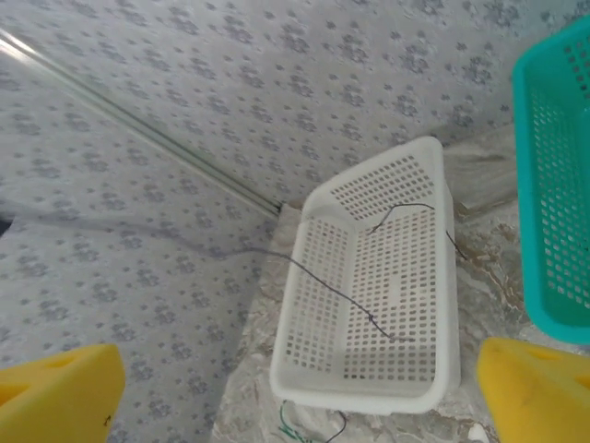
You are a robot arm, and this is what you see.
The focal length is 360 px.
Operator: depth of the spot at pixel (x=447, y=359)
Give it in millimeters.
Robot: 331 millimeters
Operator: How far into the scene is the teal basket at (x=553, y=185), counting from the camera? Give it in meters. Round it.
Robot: 0.37 meters
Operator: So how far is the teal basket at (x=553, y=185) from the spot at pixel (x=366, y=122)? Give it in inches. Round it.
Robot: 13 inches
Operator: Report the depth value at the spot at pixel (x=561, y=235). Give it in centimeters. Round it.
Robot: 35 centimeters
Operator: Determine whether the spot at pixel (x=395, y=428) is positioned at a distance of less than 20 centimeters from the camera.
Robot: No
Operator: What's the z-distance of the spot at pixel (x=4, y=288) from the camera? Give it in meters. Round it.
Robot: 0.61 meters
